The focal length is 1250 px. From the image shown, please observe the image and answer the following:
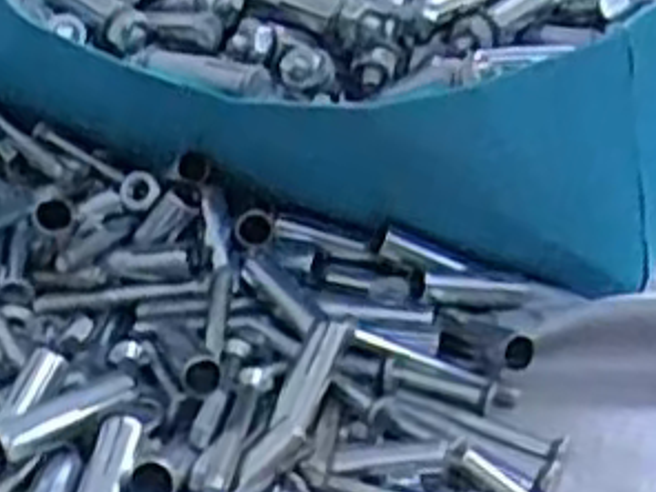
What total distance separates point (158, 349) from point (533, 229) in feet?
0.411

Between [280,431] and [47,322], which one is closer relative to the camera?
[280,431]

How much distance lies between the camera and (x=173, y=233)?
403 mm

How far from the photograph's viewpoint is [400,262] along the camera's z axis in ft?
1.323

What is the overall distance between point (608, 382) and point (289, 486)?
0.119 m

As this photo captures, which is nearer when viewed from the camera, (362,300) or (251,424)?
(251,424)

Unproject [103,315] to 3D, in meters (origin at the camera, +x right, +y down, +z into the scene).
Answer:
(-0.069, 0.021, 0.381)

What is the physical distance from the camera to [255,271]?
0.397 m

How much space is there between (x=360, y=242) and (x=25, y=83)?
0.125 metres

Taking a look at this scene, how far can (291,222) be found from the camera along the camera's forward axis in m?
0.414

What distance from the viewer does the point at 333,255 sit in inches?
16.33

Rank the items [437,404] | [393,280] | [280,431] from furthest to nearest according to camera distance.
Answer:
1. [393,280]
2. [437,404]
3. [280,431]

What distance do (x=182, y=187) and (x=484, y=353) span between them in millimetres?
108

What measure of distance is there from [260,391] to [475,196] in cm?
9.5

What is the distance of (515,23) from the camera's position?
1.344 feet

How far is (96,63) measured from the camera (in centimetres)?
38.3

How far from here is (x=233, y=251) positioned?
39.7 cm

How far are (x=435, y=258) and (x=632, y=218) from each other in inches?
2.66

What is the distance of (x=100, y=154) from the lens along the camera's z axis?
428mm

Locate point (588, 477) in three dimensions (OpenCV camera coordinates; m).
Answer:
(0.072, 0.064, 0.353)

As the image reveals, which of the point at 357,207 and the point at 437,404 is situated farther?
the point at 357,207

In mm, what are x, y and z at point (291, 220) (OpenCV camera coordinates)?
(-12, -9, 414)

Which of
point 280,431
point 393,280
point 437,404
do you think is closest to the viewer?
point 280,431
